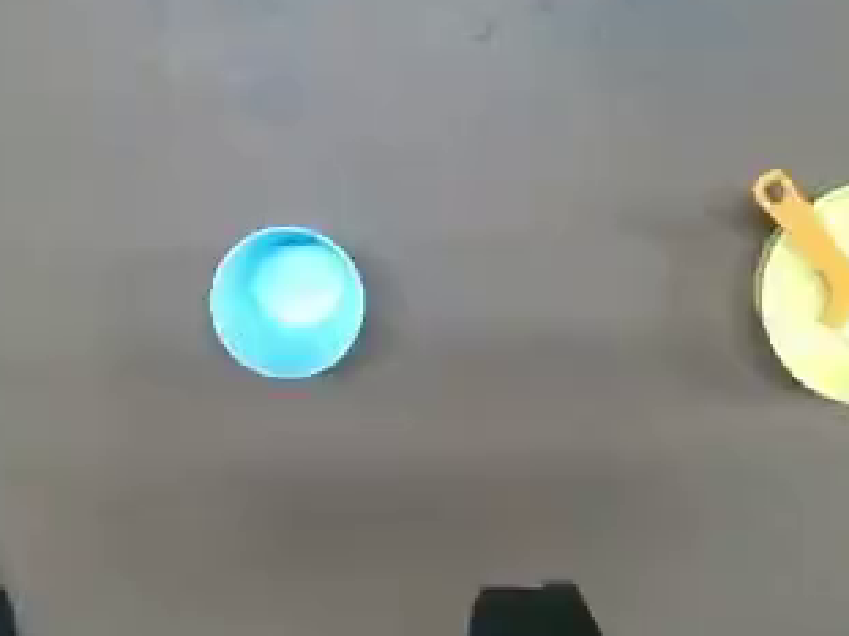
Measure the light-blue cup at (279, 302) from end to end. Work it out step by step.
True size ≈ 8.0 cm
Edges: (211, 302), (364, 302)
Apparent size = 364 − 211 = 153 px
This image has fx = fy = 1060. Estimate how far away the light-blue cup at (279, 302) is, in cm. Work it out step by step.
Depth = focal length × true size / apparent size = 1060 × 8.0 / 153 = 55.4 cm
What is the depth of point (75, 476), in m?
0.631
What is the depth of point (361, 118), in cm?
59.5
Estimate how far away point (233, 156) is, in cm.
60.1
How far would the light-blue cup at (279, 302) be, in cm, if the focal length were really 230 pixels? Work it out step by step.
Depth = focal length × true size / apparent size = 230 × 8.0 / 153 = 12.0 cm
